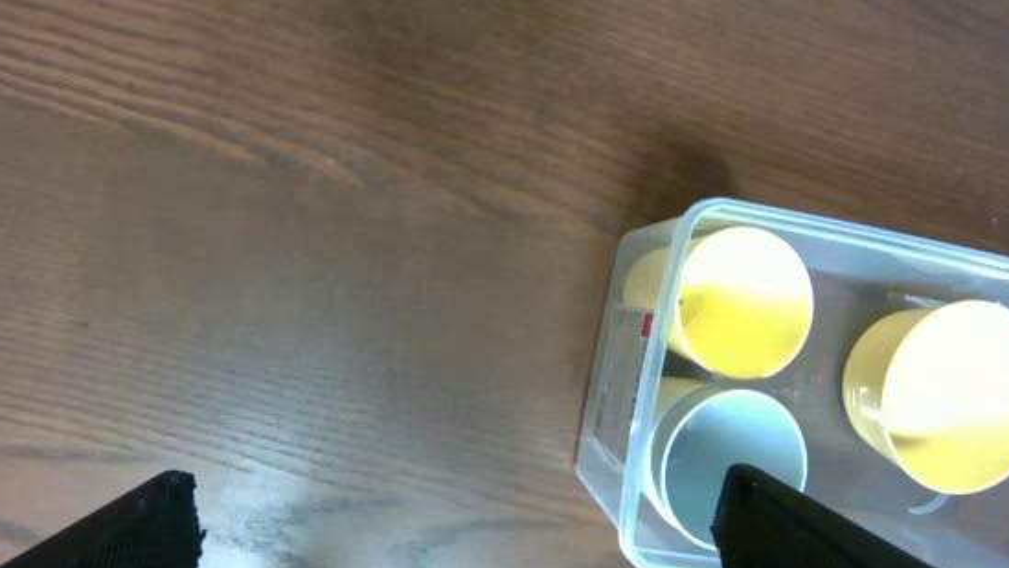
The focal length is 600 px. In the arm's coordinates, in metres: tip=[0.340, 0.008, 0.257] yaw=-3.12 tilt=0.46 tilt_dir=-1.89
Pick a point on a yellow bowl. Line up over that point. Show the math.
Yellow bowl: at (938, 366)
Going straight down, the gripper lands at: (370, 334)
Gap right in the image ≈ 0.348 m
Gap up in the image ≈ -0.019 m
Image right, in the arm's axes = (cos(yaw), sin(yaw)) = (cos(-3.12), sin(-3.12)) = (-1.000, -0.022)
Image up, in the arm's axes = (-sin(yaw), cos(yaw)) = (0.022, -1.000)
Move = gap right × image right + gap up × image up = 0.348 × (-1.000, -0.022) + (-0.019) × (0.022, -1.000) = (-0.348, 0.011) m
Goal = tip + move = (0.340, 0.008) + (-0.348, 0.011) = (-0.008, 0.019) m
Distance to move = √((-0.348)² + 0.011²) = 0.348 m
Lined up to begin with (within 0.02 m)? 0.348 ≥ 0.02, so no
